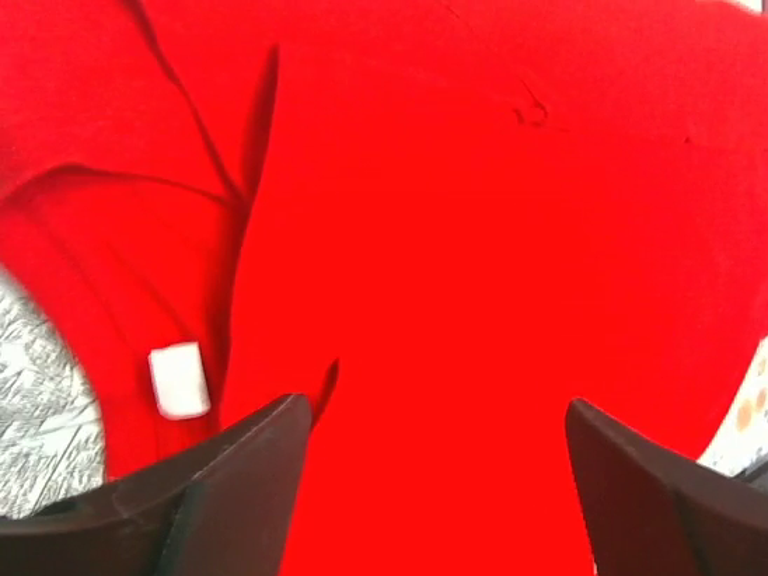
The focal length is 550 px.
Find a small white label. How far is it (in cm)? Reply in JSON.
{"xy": [175, 365], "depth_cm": 19.7}
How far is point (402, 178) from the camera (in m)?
0.246
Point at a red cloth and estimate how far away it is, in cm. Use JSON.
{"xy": [522, 209], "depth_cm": 29.6}
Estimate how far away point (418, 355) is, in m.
0.266
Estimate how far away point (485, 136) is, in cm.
27.4
